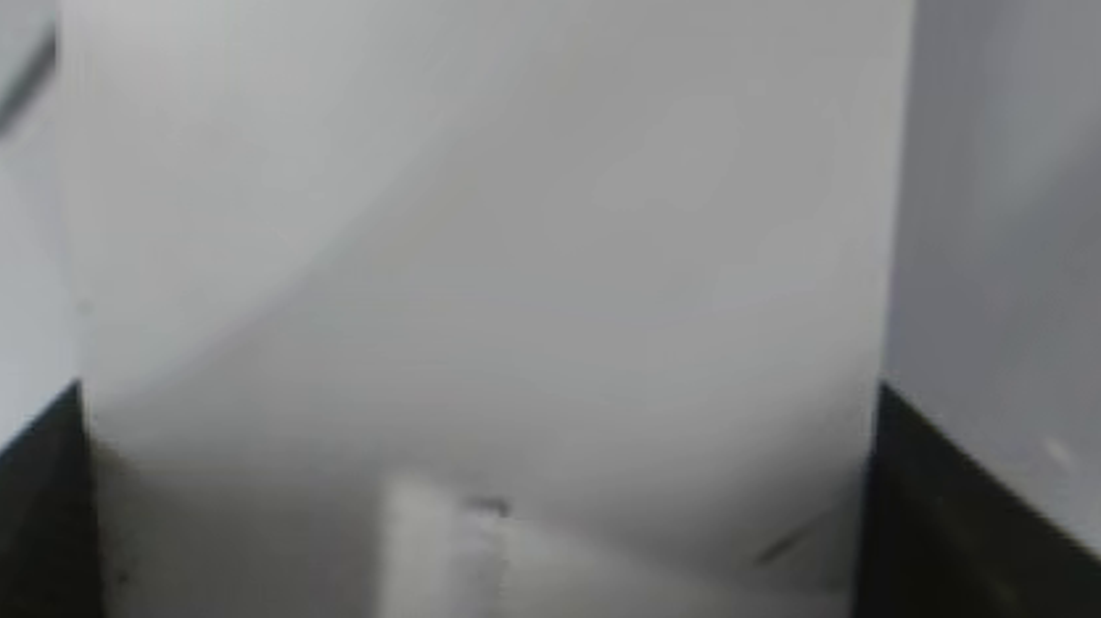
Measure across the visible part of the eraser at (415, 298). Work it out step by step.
Physical span ≈ 5.9 cm
Endpoints: (80, 298), (885, 298)
Span in pixels = 885 - 80 = 805 px
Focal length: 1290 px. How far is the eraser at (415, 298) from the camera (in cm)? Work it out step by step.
Depth = focal length * physical span / span in pixels = 1290 * 5.9 / 805 = 9.5 cm
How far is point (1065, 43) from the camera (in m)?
0.13
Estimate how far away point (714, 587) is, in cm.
10.0
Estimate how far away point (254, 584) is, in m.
0.10
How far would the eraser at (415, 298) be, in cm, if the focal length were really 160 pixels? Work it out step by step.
Depth = focal length * physical span / span in pixels = 160 * 5.9 / 805 = 1.2 cm
